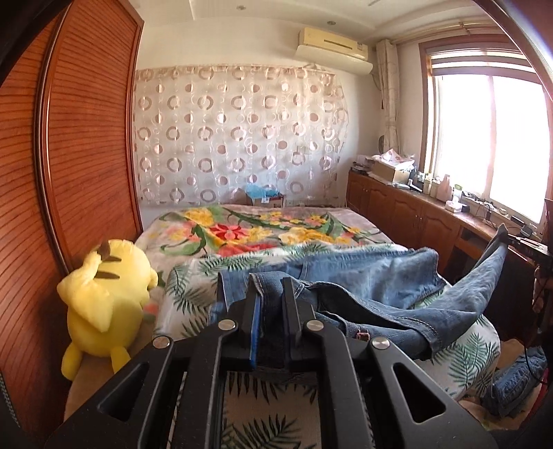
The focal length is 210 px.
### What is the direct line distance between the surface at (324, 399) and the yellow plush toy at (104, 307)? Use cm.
My estimate is 51.6cm.

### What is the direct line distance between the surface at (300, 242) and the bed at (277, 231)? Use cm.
My estimate is 17.1cm.

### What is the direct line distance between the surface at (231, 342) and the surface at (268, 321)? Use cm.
My estimate is 3.6cm.

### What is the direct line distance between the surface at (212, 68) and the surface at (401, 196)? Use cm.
My estimate is 204.9cm.

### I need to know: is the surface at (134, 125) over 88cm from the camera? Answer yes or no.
yes

